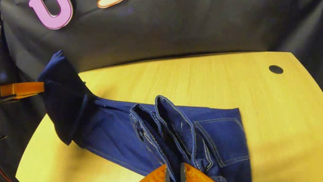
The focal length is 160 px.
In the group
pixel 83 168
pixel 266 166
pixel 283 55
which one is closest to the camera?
pixel 266 166

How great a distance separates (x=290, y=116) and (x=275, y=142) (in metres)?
0.10

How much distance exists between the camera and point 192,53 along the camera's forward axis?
2.052ft

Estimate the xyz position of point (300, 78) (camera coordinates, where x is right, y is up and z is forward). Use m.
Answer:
(0.496, 0.066, 0.378)

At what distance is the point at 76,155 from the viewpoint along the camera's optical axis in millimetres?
378

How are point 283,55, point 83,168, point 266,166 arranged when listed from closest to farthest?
1. point 266,166
2. point 83,168
3. point 283,55

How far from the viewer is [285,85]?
0.38 metres

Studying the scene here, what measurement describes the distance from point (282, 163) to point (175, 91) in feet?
1.27

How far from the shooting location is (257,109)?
351mm

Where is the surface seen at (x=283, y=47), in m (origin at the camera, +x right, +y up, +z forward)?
(0.544, 0.243, 0.506)

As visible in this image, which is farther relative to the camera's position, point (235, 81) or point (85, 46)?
point (85, 46)

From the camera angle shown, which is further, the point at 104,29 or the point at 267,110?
the point at 104,29

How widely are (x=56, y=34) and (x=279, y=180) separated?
3.375 feet

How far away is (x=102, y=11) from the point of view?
506 millimetres

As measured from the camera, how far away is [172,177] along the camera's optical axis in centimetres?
10.4

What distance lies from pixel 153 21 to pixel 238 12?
32.9cm

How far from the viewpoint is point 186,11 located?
1.590ft

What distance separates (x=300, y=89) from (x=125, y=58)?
2.368 feet

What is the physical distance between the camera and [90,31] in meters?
0.58

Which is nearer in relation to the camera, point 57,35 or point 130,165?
point 130,165

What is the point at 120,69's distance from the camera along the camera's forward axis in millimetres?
710

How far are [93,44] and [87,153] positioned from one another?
1.717 ft

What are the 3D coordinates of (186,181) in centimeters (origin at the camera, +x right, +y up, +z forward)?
(1.7, -7.6, 9.4)
